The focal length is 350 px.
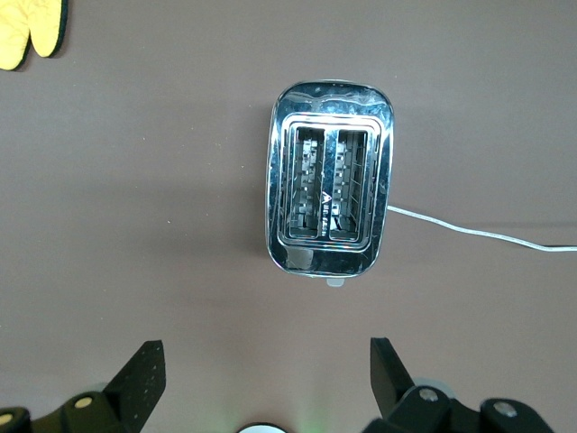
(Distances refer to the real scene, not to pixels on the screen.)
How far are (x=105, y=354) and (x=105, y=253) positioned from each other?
21.7 cm

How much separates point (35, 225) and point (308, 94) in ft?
1.909

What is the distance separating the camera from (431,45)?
22.21 inches

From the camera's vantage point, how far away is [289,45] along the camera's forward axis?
0.574 meters

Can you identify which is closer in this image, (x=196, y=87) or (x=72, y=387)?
(x=196, y=87)

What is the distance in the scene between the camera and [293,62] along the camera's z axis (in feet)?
1.901

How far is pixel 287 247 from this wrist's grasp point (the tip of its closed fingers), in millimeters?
292

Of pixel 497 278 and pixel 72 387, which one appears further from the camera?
pixel 72 387

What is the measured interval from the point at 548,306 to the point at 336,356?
1.335ft

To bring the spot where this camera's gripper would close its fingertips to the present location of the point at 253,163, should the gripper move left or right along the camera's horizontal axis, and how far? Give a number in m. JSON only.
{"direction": "left", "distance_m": 0.054}

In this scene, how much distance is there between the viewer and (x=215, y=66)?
0.586m

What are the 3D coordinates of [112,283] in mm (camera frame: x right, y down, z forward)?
(-347, 128, 674)

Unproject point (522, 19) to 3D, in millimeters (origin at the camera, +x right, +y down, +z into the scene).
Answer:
(369, -316, 550)

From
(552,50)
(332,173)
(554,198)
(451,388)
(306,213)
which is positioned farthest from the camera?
(451,388)

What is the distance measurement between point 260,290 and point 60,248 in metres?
0.391

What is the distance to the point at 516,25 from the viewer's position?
0.552m

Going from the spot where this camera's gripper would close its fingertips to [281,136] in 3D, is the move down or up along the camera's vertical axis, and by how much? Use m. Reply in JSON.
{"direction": "up", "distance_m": 0.160}

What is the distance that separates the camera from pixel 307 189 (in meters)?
0.512

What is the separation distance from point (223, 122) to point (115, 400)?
544 millimetres

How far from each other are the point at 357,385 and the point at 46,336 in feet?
2.092

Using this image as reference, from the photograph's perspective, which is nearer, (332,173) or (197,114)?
(332,173)

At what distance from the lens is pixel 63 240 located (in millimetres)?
660

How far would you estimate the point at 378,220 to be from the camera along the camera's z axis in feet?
1.470

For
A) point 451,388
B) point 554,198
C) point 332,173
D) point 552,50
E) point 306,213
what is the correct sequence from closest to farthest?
point 332,173
point 306,213
point 552,50
point 554,198
point 451,388

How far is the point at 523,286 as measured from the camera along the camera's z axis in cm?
63.8

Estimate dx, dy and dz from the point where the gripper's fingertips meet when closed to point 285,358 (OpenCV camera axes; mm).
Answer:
(0, 219, 527)

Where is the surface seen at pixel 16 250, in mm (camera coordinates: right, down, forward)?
(-530, 63, 668)
